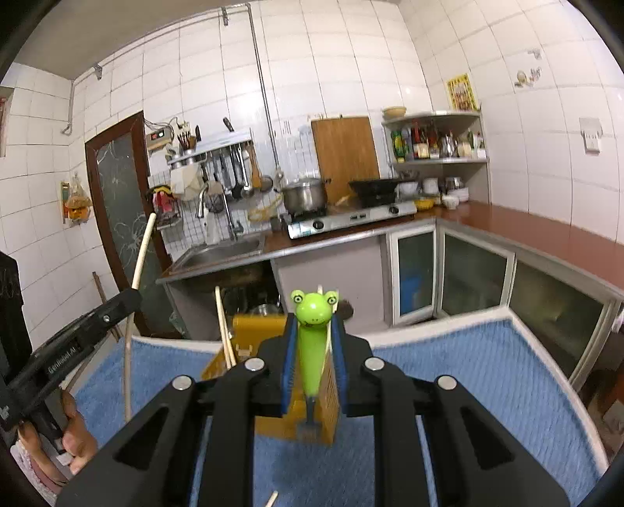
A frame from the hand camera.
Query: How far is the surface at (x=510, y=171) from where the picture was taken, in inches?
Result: 40.5
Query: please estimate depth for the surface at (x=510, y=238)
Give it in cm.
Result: 71.3
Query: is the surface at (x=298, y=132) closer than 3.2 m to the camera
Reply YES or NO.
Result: YES
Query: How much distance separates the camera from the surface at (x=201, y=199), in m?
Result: 1.210
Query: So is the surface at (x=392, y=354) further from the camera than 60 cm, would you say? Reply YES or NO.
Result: NO
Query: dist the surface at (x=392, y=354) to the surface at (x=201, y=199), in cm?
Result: 122.5
